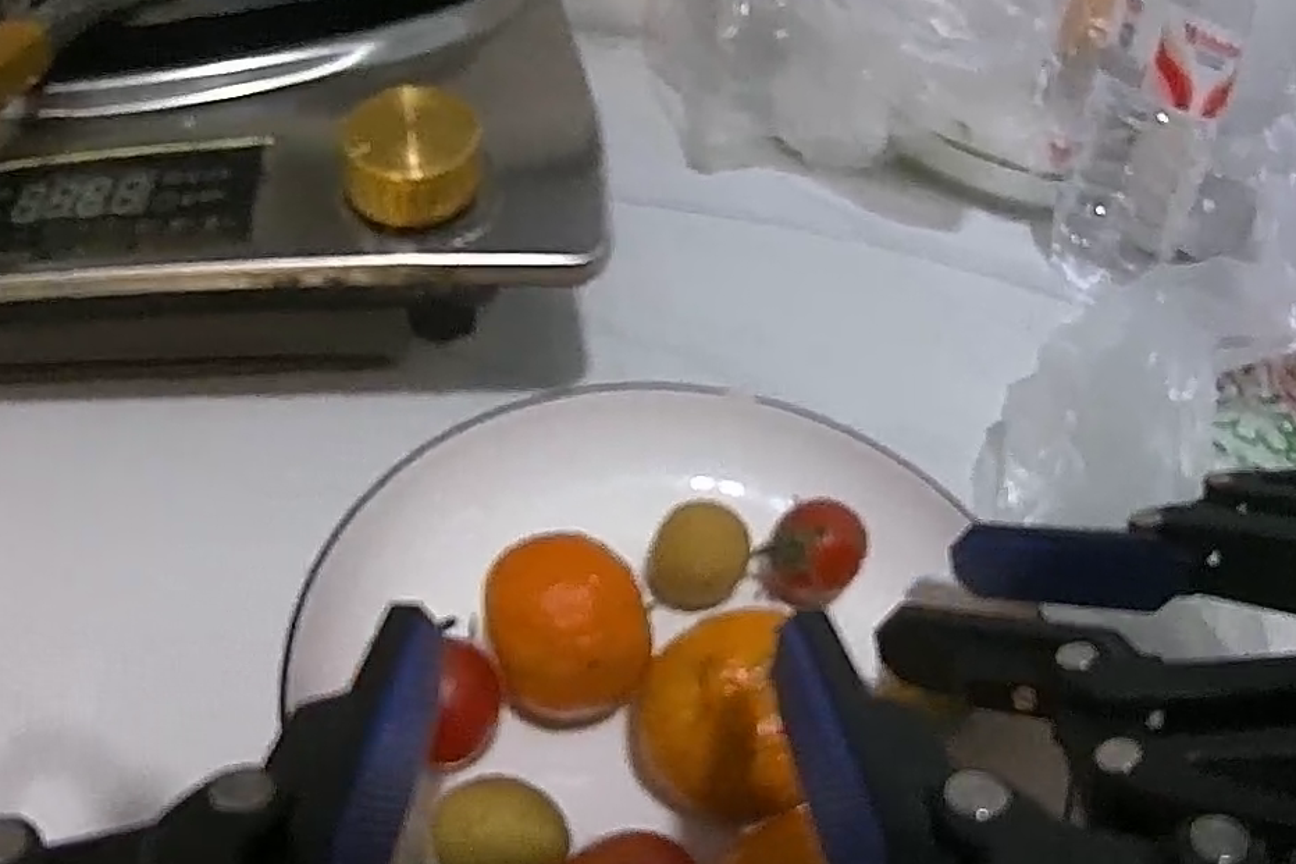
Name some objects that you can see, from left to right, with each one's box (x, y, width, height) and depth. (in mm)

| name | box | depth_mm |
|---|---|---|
| red tomato | [430, 639, 72, 130] | 168 |
| orange fruit | [484, 533, 168, 192] | 166 |
| orange fruit | [633, 608, 168, 216] | 154 |
| red tomato | [759, 499, 109, 109] | 204 |

